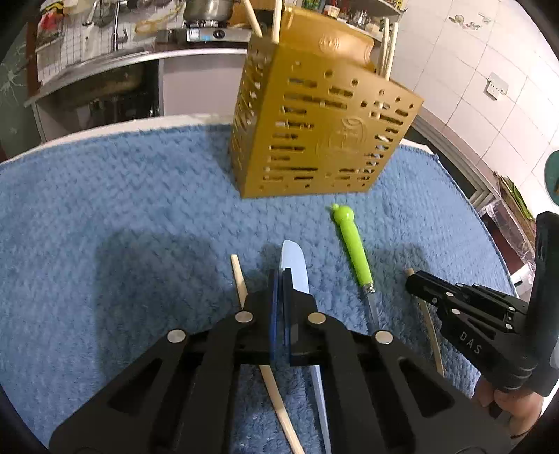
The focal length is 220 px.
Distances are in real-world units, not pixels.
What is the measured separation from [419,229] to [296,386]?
0.740ft

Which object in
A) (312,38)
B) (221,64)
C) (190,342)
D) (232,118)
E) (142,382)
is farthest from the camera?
(221,64)

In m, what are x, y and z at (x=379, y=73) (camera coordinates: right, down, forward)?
(0.108, -0.163, 0.174)

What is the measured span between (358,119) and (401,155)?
268mm

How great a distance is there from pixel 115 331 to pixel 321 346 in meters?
0.123

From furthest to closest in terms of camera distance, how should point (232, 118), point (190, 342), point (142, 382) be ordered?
1. point (232, 118)
2. point (190, 342)
3. point (142, 382)

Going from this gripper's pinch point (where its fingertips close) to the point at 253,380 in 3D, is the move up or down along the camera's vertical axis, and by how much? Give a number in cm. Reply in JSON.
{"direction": "down", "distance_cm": 5.8}

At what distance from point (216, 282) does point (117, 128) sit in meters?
0.245

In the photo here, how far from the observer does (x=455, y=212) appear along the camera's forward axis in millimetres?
295

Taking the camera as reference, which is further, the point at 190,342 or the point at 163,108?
the point at 163,108

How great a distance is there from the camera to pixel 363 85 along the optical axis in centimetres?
12.2

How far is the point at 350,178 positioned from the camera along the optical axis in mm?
208

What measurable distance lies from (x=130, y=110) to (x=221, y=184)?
1284 mm

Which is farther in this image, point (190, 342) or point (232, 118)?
point (232, 118)

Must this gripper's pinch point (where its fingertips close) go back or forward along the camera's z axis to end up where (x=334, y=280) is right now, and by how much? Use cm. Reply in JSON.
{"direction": "forward", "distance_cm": 2.8}

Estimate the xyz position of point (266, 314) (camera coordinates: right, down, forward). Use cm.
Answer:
(-0.6, 3.8, 8.4)

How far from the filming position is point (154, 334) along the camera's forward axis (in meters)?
0.102

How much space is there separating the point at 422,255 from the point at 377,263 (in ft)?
0.246

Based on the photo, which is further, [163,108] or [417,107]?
[163,108]

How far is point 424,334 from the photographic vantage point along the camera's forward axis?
0.469ft

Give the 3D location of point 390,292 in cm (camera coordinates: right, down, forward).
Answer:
(9.6, 6.0, 16.3)

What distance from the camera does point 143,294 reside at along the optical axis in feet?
0.375

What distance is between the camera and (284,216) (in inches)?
7.27

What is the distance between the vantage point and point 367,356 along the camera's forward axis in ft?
0.207

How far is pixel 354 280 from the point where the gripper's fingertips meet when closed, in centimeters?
6.9

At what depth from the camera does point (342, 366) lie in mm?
53

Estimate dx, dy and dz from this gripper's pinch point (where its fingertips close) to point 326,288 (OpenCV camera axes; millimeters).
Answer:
(35, 14, 22)
